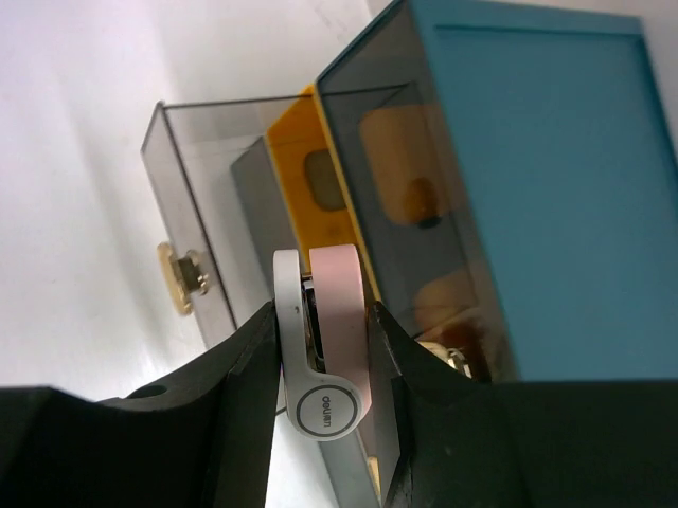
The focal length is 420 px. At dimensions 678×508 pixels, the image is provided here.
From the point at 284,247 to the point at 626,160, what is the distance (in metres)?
0.23

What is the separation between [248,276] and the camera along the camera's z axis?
357 millimetres

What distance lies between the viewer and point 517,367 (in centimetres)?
17.7

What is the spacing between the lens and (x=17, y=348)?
26.8 centimetres

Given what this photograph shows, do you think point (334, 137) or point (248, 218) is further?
point (248, 218)

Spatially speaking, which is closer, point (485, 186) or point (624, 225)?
point (485, 186)

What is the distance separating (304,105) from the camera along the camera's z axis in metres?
0.25

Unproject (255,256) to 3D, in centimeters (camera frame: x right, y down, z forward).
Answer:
(-7.4, 0.0, 36.2)

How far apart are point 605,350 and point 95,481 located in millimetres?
237

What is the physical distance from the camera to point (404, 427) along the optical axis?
0.07 m

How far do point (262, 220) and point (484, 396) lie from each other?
30.8cm

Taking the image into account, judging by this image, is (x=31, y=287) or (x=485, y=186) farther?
(x=31, y=287)

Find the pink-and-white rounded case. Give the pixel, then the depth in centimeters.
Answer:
(326, 339), 13.3 centimeters

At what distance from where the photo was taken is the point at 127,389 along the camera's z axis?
29.8 cm

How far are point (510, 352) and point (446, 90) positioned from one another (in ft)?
0.38

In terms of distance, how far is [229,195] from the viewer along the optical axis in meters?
0.36

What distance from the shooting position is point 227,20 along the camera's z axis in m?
0.37

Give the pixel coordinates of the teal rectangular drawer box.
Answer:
[551,180]

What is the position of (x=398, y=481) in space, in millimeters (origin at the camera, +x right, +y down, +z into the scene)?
(11, 42, 79)
